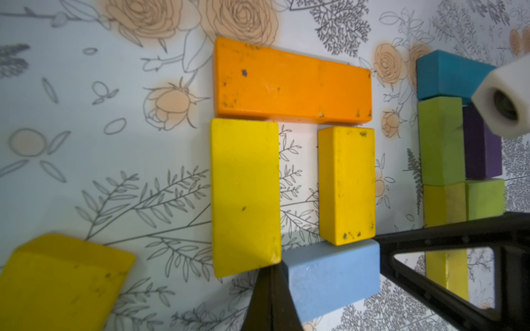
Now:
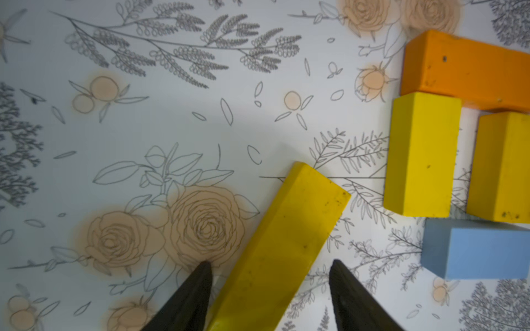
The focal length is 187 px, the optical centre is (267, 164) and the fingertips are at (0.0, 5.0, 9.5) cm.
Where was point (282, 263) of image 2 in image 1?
out of view
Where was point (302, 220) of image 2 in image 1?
out of view
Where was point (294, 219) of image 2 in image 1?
out of view
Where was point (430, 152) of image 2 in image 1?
[243, 190]
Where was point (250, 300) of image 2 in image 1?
out of view
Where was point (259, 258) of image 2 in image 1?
out of view
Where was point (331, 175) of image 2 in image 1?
[122, 238]
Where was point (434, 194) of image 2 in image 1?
[258, 238]
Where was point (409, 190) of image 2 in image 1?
[221, 241]
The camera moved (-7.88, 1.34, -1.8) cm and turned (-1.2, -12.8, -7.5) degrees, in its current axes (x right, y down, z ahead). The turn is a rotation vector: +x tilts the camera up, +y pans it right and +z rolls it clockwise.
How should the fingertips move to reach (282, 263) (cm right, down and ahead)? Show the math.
Same point in image 1: out of view, so can't triangulate
Estimated depth ≈ 8.9 cm
Right of the camera ≈ 0.7 cm
Down from the camera ≈ 4.4 cm
Offset = (right, down, depth) - fingertips = (0.7, 4.4, 8.9) - (0.0, 5.0, 9.5) = (0.7, -0.6, -0.6) cm
Between the fingers? yes
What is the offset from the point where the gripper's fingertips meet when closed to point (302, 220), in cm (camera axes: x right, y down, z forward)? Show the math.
Same point in image 1: out of view, so can't triangulate
Estimated depth ≈ 8.9 cm
Right of the camera ≈ 1.7 cm
Down from the camera ≈ 2.5 cm
Offset = (right, down, depth) - fingertips = (1.7, 2.5, 8.9) - (0.0, 5.0, 9.5) = (1.7, -2.5, -0.6) cm
Between the fingers? no
